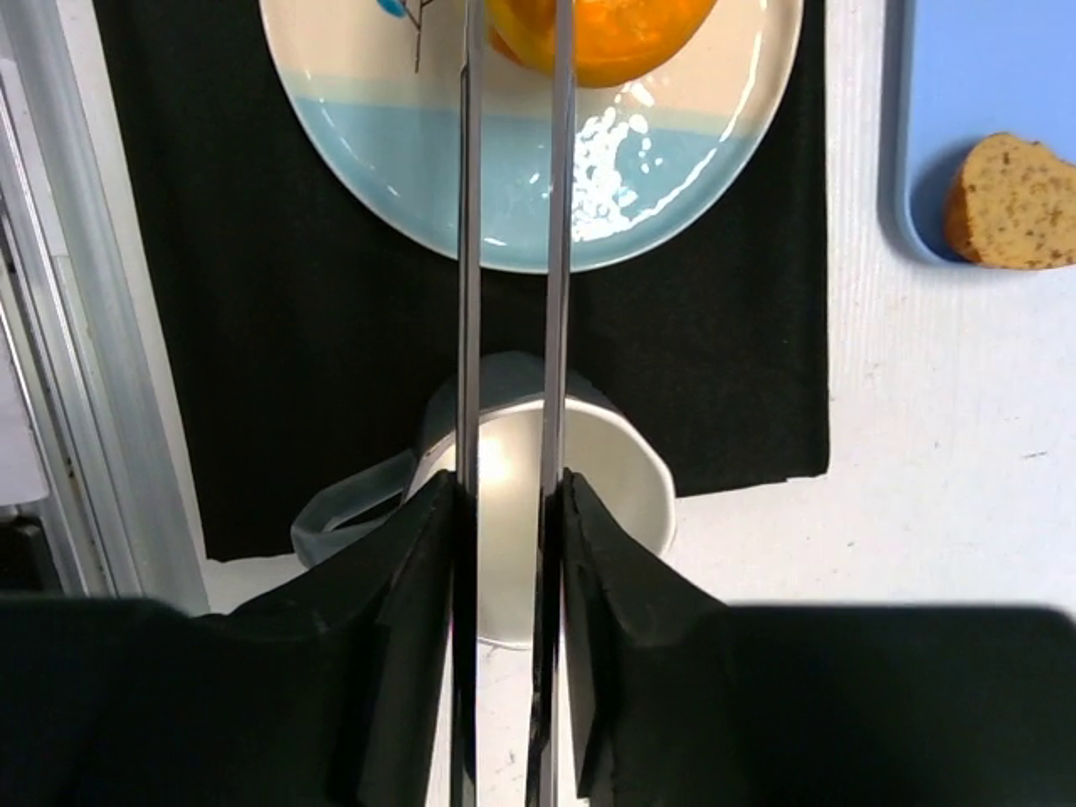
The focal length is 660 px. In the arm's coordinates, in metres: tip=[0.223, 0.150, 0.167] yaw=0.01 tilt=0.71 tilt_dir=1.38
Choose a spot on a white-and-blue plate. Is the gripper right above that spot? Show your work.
White-and-blue plate: at (666, 138)
Where the gripper would land: (468, 387)
Gap right in the picture ≈ 0.083 m
Gap up in the picture ≈ 0.105 m
Picture right, in the arm's axes = (cos(yaw), sin(yaw)) = (cos(0.01), sin(0.01)) = (1.000, 0.010)
Picture up, in the arm's axes = (-sin(yaw), cos(yaw)) = (-0.010, 1.000)
Move = gap right * picture right + gap up * picture up = 0.083 * (1.000, 0.010) + 0.105 * (-0.010, 1.000) = (0.082, 0.106) m
Target = tip + move = (0.223, 0.150) + (0.082, 0.106) = (0.305, 0.256) m
Length of the move = sqrt(0.082^2 + 0.106^2) = 0.134 m
Lined up (within 0.02 m)? 0.134 >= 0.02, so no
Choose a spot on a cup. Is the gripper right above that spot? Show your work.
Cup: at (607, 449)
Where the gripper would land: (468, 387)
Gap right in the picture ≈ 0.034 m
Gap up in the picture ≈ -0.002 m
Picture right, in the arm's axes = (cos(yaw), sin(yaw)) = (cos(0.01), sin(0.01)) = (1.000, 0.010)
Picture up, in the arm's axes = (-sin(yaw), cos(yaw)) = (-0.010, 1.000)
Move = gap right * picture right + gap up * picture up = 0.034 * (1.000, 0.010) + (-0.002) * (-0.010, 1.000) = (0.034, -0.002) m
Target = tip + move = (0.223, 0.150) + (0.034, -0.002) = (0.257, 0.148) m
Length of the move = sqrt(0.034^2 + (-0.002)^2) = 0.034 m
Lined up (within 0.02 m)? 0.034 >= 0.02, so no
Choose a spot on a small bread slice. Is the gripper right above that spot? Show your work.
Small bread slice: at (1011, 209)
Where the gripper would land: (468, 387)
Gap right in the picture ≈ 0.241 m
Gap up in the picture ≈ 0.081 m
Picture right, in the arm's axes = (cos(yaw), sin(yaw)) = (cos(0.01), sin(0.01)) = (1.000, 0.010)
Picture up, in the arm's axes = (-sin(yaw), cos(yaw)) = (-0.010, 1.000)
Move = gap right * picture right + gap up * picture up = 0.241 * (1.000, 0.010) + 0.081 * (-0.010, 1.000) = (0.240, 0.083) m
Target = tip + move = (0.223, 0.150) + (0.240, 0.083) = (0.463, 0.233) m
Length of the move = sqrt(0.240^2 + 0.083^2) = 0.254 m
Lined up (within 0.02 m)? 0.254 >= 0.02, so no
